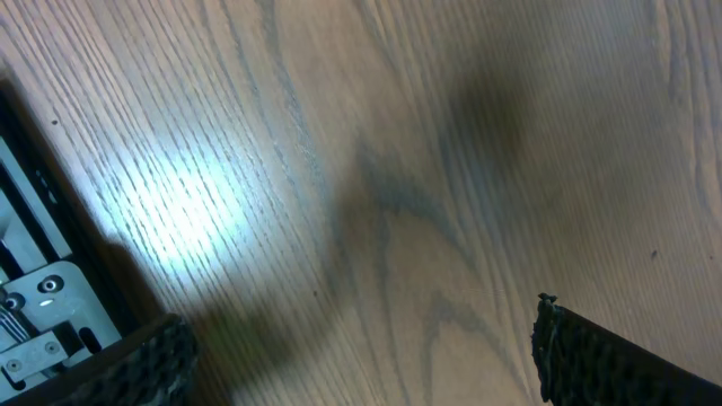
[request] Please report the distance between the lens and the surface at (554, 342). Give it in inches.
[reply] about 3.3 inches
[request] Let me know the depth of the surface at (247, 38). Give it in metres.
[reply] about 0.211 metres
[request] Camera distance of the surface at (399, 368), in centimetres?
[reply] about 24.7 centimetres
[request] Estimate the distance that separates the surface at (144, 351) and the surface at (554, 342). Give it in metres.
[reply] about 0.091 metres
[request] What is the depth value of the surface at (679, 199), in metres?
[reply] about 0.267 metres
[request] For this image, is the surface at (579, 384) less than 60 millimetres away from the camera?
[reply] no
